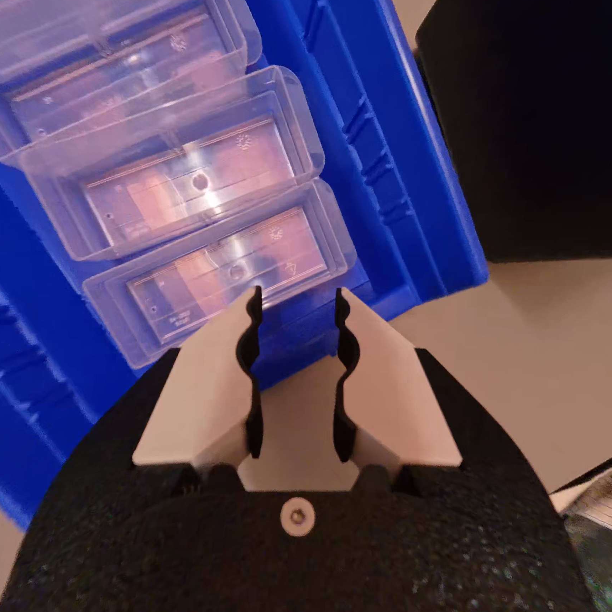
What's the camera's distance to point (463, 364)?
24.1 cm or so.
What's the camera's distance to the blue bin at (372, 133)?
14.0 cm or so.
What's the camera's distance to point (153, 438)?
6.5 cm or so.
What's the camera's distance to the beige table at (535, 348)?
24.9 cm or so.
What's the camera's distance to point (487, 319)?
23.9 cm or so.
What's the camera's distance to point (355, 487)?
5.6 cm or so.
